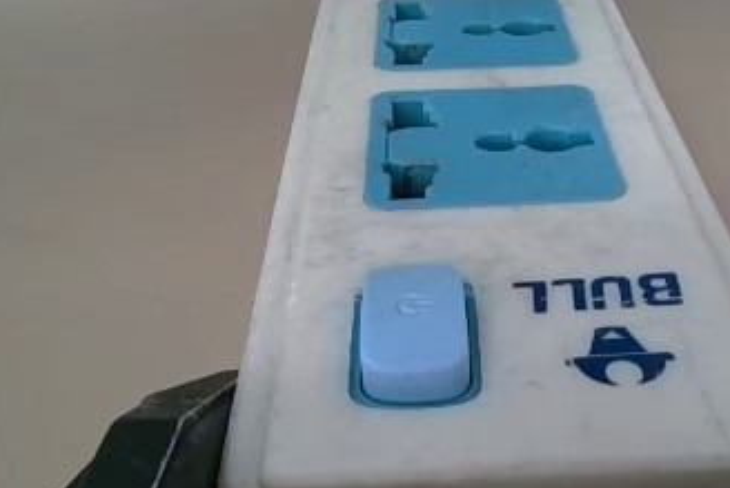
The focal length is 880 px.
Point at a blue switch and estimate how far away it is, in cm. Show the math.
Pixel: (415, 346)
Edge pixels: (357, 335), (472, 335)
Size in pixels = 472 - 357 = 115 px
Real size ~ 1.1 cm
Depth = focal length * real size / size in pixels = 880 * 1.1 / 115 = 8.4 cm
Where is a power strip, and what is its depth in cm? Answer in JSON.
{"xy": [524, 406], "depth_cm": 8.1}
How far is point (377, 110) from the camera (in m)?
0.129
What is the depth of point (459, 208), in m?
0.107
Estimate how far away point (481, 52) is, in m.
0.144
